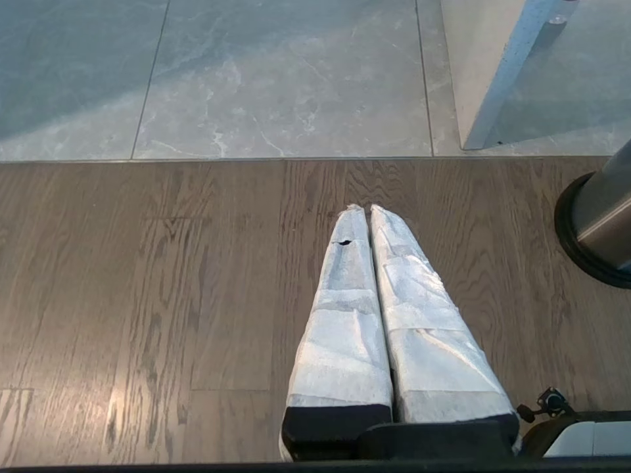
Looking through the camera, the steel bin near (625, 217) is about 24.7 inches away.
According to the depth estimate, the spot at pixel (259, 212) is 32.1 inches from the camera.
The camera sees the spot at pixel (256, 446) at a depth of 25.7 inches.
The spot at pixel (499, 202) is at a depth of 31.5 inches.
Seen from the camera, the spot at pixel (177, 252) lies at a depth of 31.0 inches.
